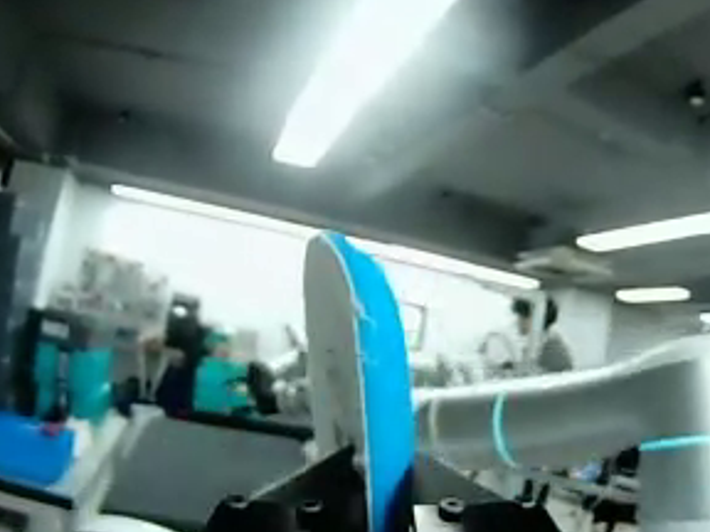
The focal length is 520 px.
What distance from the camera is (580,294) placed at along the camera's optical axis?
5.782m

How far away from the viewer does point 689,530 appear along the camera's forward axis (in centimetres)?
31.1

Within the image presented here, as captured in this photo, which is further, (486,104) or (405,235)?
(405,235)

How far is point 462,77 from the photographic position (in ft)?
10.288

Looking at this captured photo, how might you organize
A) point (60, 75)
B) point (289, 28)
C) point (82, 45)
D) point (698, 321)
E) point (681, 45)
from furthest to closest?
point (698, 321), point (60, 75), point (82, 45), point (289, 28), point (681, 45)

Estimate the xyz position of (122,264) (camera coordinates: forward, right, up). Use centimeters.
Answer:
(492.4, -236.5, 1.4)

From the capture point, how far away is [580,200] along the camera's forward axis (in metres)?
4.392

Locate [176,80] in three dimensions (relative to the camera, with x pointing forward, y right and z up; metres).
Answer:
(3.761, -1.419, 1.461)

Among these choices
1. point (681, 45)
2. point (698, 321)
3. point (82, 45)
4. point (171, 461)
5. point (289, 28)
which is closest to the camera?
point (171, 461)

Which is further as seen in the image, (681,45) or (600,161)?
(600,161)

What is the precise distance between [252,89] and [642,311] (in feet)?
17.233

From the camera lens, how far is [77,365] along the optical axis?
1696 mm

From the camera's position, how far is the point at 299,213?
5119 millimetres

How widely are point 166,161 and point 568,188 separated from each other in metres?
3.816

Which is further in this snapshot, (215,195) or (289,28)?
(215,195)

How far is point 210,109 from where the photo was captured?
13.763 ft

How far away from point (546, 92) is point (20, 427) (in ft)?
9.257

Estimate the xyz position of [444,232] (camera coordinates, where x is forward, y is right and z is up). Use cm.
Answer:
(526.4, 91.7, 34.0)

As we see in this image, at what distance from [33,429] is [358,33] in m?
1.780

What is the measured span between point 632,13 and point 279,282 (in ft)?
13.732

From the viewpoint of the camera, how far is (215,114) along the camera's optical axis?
4.279 metres

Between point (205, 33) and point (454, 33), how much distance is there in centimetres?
158.9

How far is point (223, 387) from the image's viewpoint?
3.052 m
